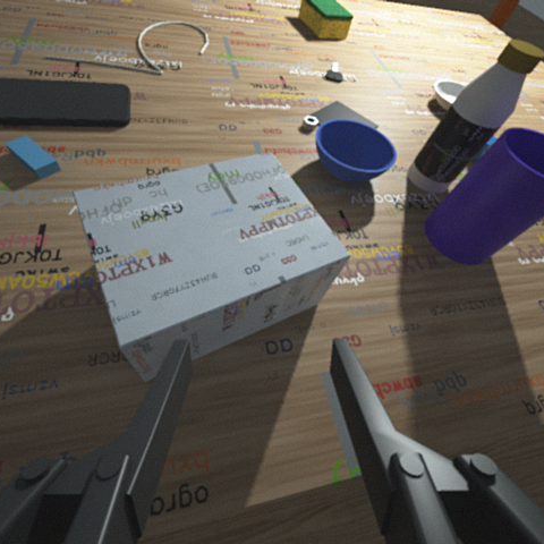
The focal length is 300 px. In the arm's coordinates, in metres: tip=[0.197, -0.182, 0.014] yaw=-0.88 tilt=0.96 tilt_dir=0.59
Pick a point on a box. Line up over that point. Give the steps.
Box: pixel (205, 255)
Spot straight below the gripper: (238, 402)
Offset right in the picture ≈ -0.026 m
Offset up in the picture ≈ 0.066 m
Picture right, in the arm's axes = (cos(yaw), sin(yaw)) = (cos(-0.88), sin(-0.88)) = (0.637, -0.771)
Picture up, in the arm's axes = (-sin(yaw), cos(yaw)) = (0.771, 0.637)
Move = offset right * picture right + offset up * picture up = -0.026 * (0.637, -0.771) + 0.066 * (0.771, 0.637) = (0.034, 0.062) m
New position = tip + move = (0.197, -0.182) + (0.034, 0.062) = (0.231, -0.120) m
Distance to move = sqrt(0.034^2 + 0.062^2) = 0.071 m
Lined up before the move (within 0.02 m)? 0.071 >= 0.02, so no
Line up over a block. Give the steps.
Block: pixel (33, 156)
Spot straight below the gripper: (238, 402)
Offset right in the picture ≈ -0.191 m
Offset up in the picture ≈ 0.196 m
Picture right, in the arm's axes = (cos(yaw), sin(yaw)) = (cos(-0.88), sin(-0.88)) = (0.637, -0.771)
Picture up, in the arm's axes = (-sin(yaw), cos(yaw)) = (0.771, 0.637)
Move = offset right * picture right + offset up * picture up = -0.191 * (0.637, -0.771) + 0.196 * (0.771, 0.637) = (0.029, 0.272) m
New position = tip + move = (0.197, -0.182) + (0.029, 0.272) = (0.226, 0.090) m
Distance to move = sqrt(0.029^2 + 0.272^2) = 0.274 m
Lined up before the move (within 0.02 m)? 0.274 >= 0.02, so no
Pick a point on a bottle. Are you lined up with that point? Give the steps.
Bottle: pixel (474, 118)
Spot straight below the gripper: (238, 402)
Offset right in the picture ≈ 0.202 m
Offset up in the picture ≈ 0.233 m
Picture right, in the arm's axes = (cos(yaw), sin(yaw)) = (cos(-0.88), sin(-0.88)) = (0.637, -0.771)
Picture up, in the arm's axes = (-sin(yaw), cos(yaw)) = (0.771, 0.637)
Move = offset right * picture right + offset up * picture up = 0.202 * (0.637, -0.771) + 0.233 * (0.771, 0.637) = (0.308, -0.007) m
New position = tip + move = (0.197, -0.182) + (0.308, -0.007) = (0.505, -0.189) m
Distance to move = sqrt(0.308^2 + (-0.007)^2) = 0.308 m
Lined up (within 0.02 m)? 0.308 >= 0.02, so no
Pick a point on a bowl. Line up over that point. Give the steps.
Bowl: pixel (354, 150)
Spot straight below the gripper: (238, 402)
Offset right in the picture ≈ 0.125 m
Offset up in the picture ≈ 0.277 m
Picture right, in the arm's axes = (cos(yaw), sin(yaw)) = (cos(-0.88), sin(-0.88)) = (0.637, -0.771)
Picture up, in the arm's axes = (-sin(yaw), cos(yaw)) = (0.771, 0.637)
Move = offset right * picture right + offset up * picture up = 0.125 * (0.637, -0.771) + 0.277 * (0.771, 0.637) = (0.293, 0.080) m
New position = tip + move = (0.197, -0.182) + (0.293, 0.080) = (0.490, -0.102) m
Distance to move = sqrt(0.293^2 + 0.080^2) = 0.304 m
Lined up before the move (within 0.02 m)? 0.304 >= 0.02, so no
